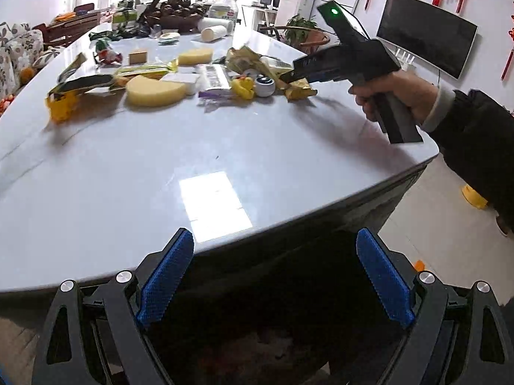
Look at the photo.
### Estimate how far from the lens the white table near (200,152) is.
0.220 m.

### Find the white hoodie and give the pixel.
No white hoodie in view, so I can't say.

